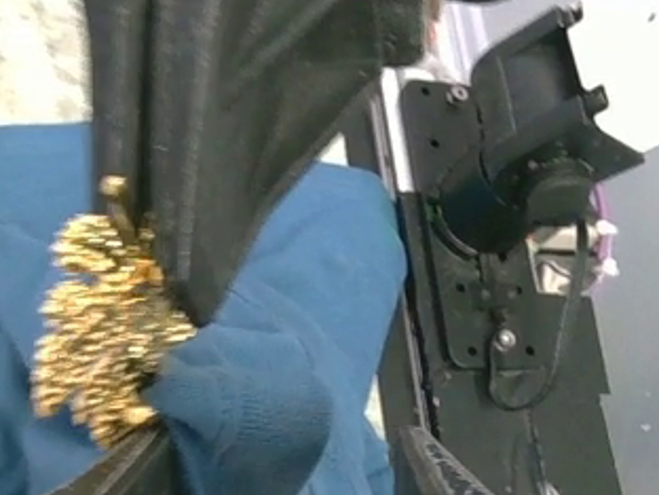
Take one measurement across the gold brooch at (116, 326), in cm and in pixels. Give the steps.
True span ≈ 3.3 cm
Endpoints: (96, 441), (134, 229)
Span in the image = sqrt((134 - 96)^2 + (441 - 229)^2) = 215 px
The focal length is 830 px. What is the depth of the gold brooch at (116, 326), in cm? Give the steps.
Depth = focal length * true span / span in the image = 830 * 3.3 / 215 = 12.7 cm
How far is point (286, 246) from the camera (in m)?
0.473
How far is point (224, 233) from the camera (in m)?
0.133
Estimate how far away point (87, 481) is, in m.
0.110
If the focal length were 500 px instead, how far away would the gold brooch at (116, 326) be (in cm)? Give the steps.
Depth = focal length * true span / span in the image = 500 * 3.3 / 215 = 7.7 cm
